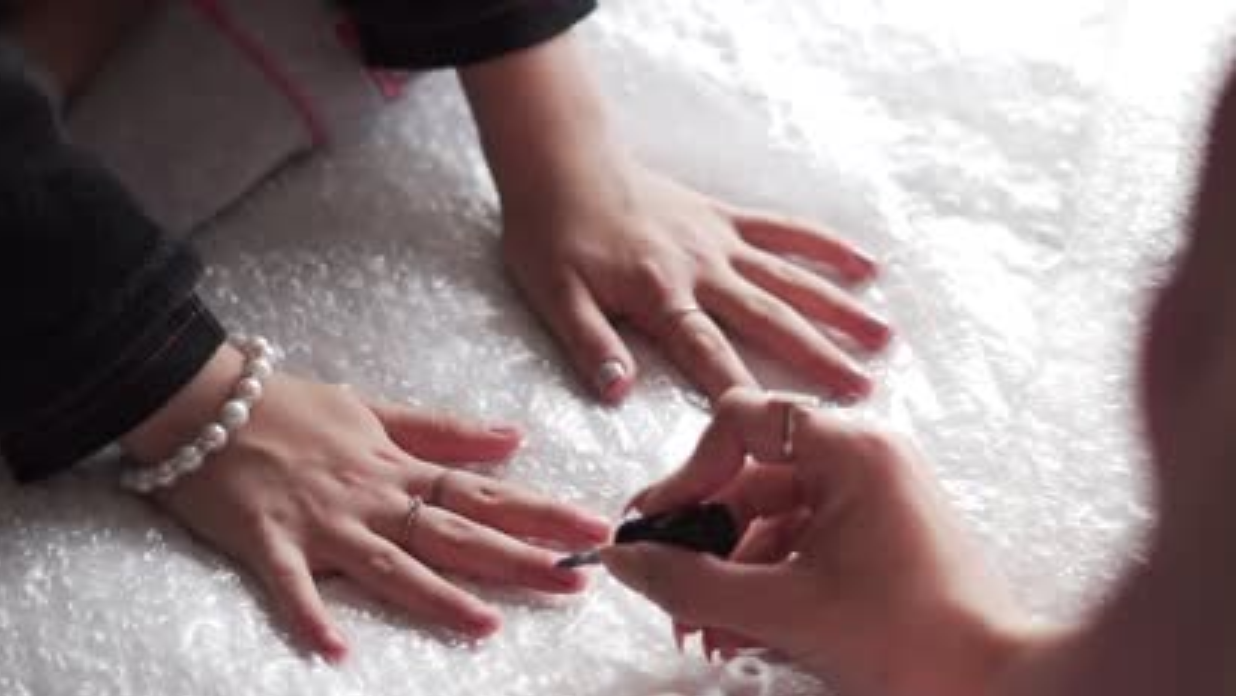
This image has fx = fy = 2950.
In this image, which is closer: point (x=85, y=547) or point (x=157, y=25)? Reply in plain English.

Between point (x=85, y=547) and point (x=157, y=25), the one that comes first in depth is point (x=85, y=547).

How far is it from point (x=490, y=277) over to the pearl bracelet at (x=214, y=430)? Reply in plain English.

The real-world distance between point (x=490, y=277) and the pearl bracelet at (x=214, y=430) is approximately 14.9 centimetres.

Any idea how far point (x=157, y=25) is from point (x=85, y=547)? Reply in plain English.

The vector from point (x=157, y=25) to point (x=85, y=547) has a length of 26.1 centimetres.

the depth at the pearl bracelet at (x=214, y=430)? Reply in plain English.

The z-distance from the camera to the pearl bracelet at (x=214, y=430) is 105.3 centimetres.

